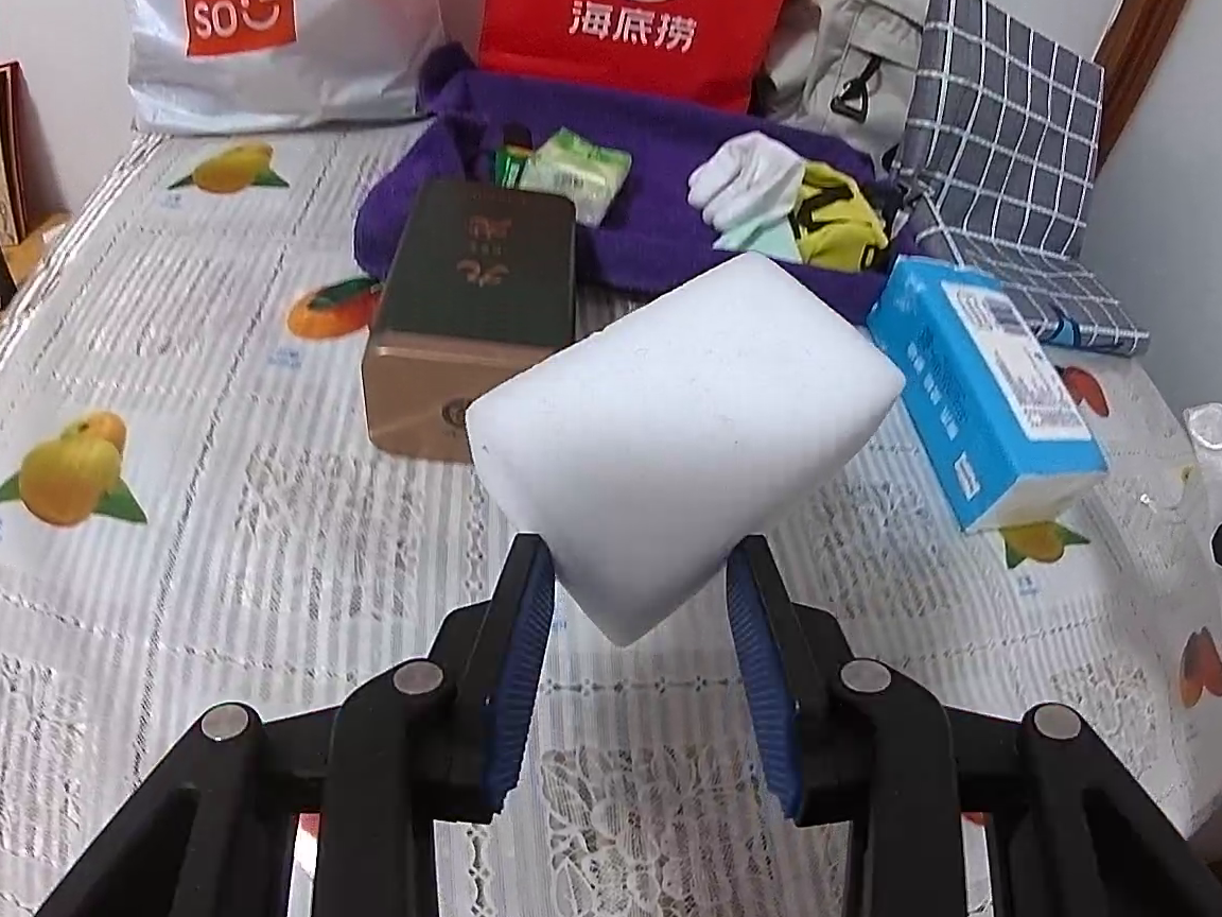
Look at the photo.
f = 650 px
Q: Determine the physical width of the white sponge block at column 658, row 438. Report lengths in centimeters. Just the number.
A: 4.8
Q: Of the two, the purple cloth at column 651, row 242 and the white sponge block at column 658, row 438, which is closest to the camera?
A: white sponge block
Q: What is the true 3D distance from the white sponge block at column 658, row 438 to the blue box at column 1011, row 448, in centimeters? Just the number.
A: 24.1
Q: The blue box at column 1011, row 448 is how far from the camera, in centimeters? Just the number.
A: 27.7
